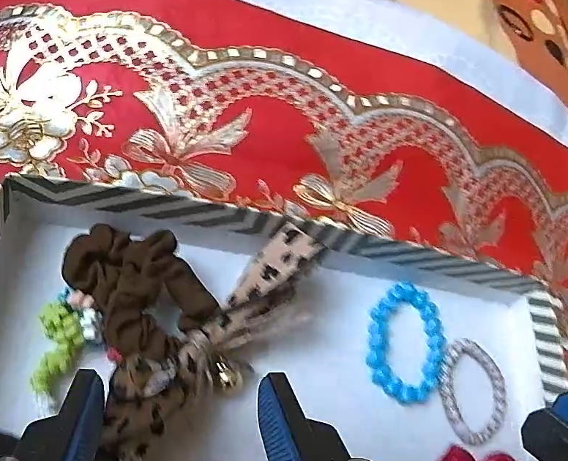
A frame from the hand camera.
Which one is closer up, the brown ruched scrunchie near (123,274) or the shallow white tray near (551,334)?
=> The brown ruched scrunchie.
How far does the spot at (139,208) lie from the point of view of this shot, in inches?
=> 8.1 in.
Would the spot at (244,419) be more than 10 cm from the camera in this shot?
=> Yes.
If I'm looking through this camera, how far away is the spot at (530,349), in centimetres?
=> 27.0 cm.
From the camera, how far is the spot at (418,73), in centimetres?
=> 32.9 cm.
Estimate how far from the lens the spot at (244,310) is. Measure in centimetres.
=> 19.4 cm.
